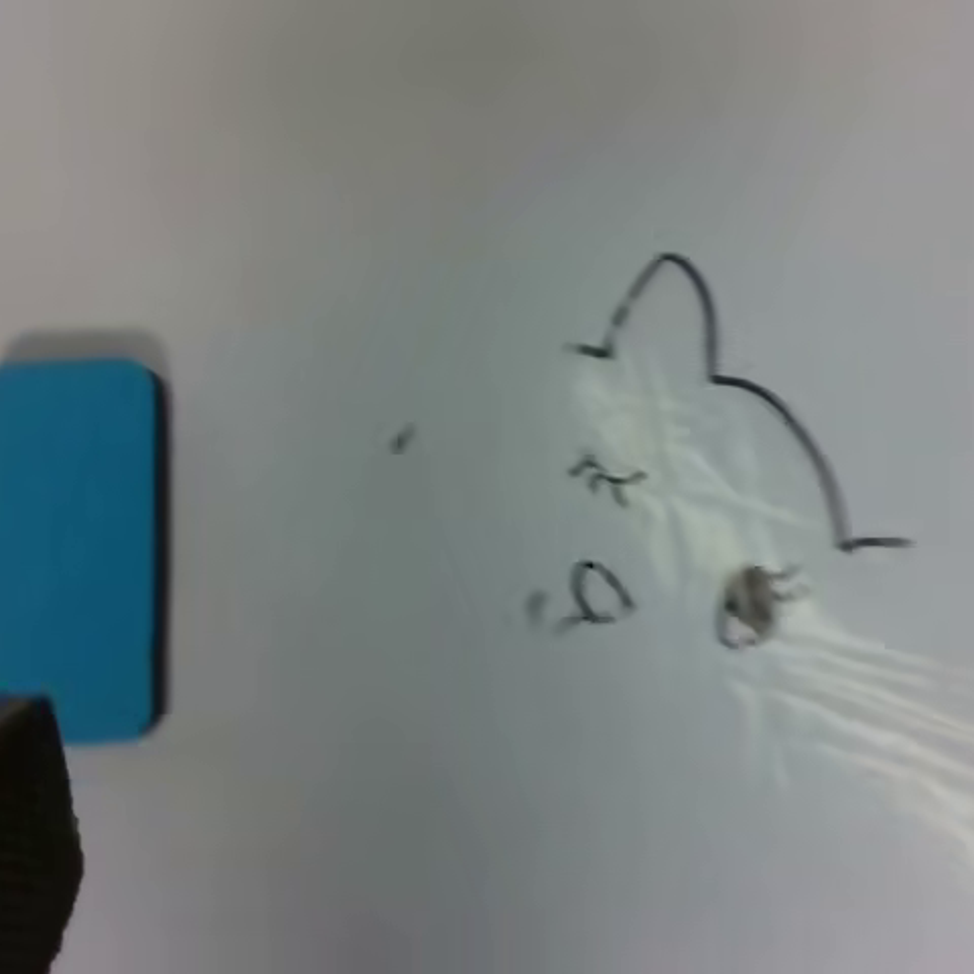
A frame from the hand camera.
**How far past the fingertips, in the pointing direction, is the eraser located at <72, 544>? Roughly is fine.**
213 millimeters

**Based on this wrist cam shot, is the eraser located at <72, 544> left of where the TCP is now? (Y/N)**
Y

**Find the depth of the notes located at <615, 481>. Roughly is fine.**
347 millimeters

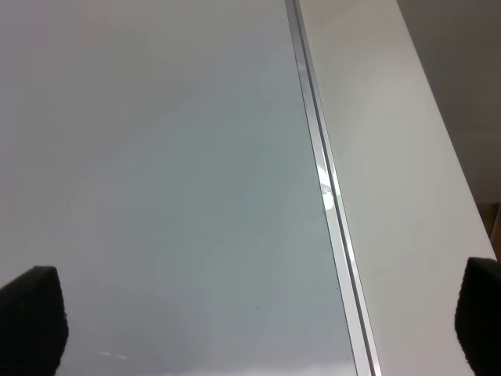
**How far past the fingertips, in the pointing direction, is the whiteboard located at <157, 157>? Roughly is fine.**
374 millimeters

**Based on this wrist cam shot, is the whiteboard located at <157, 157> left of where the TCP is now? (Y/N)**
Y

